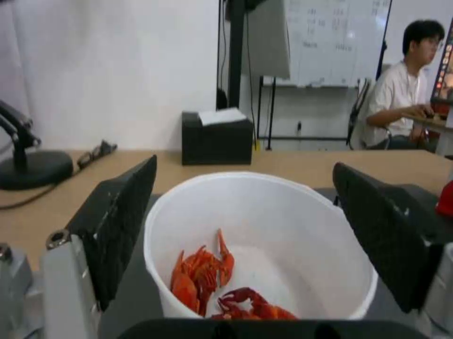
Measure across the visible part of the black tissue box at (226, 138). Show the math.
Real size ≈ 20.0 cm
Opposite edges: (182, 138), (252, 138)
Apparent size = 252 − 182 = 70 px
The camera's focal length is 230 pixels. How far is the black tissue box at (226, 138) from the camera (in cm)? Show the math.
Distance = focal length × real size ÷ apparent size = 230 × 20.0 ÷ 70 = 65.7 cm
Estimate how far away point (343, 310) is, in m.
0.229
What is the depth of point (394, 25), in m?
2.870
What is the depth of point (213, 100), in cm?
74.3
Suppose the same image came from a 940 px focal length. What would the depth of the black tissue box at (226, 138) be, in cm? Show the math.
Distance = focal length × real size ÷ apparent size = 940 × 20.0 ÷ 70 = 268.6 cm
